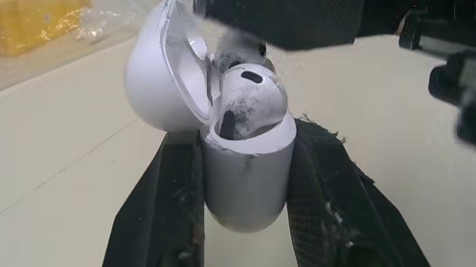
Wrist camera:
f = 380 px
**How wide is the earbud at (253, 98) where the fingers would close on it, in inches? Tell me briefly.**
It measures about 0.5 in.

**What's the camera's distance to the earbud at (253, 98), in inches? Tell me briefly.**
Estimated at 2.9 in.

